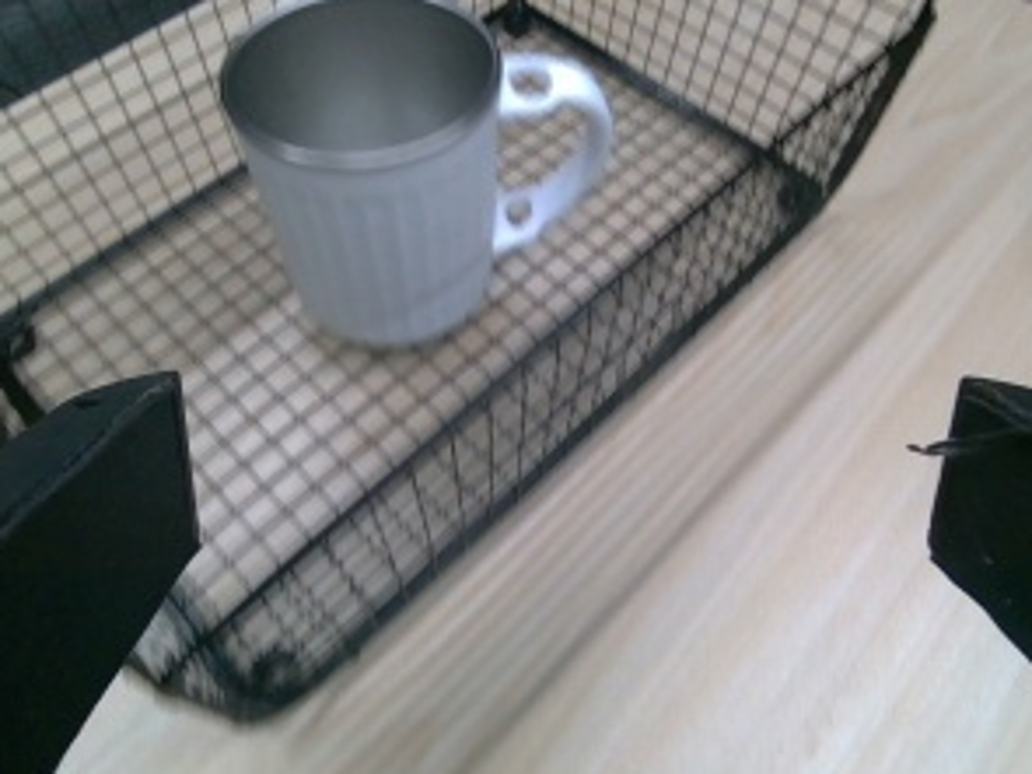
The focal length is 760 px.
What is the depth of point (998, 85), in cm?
40.1
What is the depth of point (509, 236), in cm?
30.8
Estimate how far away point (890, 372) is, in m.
0.31
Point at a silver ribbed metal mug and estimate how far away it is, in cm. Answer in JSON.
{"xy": [386, 166], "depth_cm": 22.2}
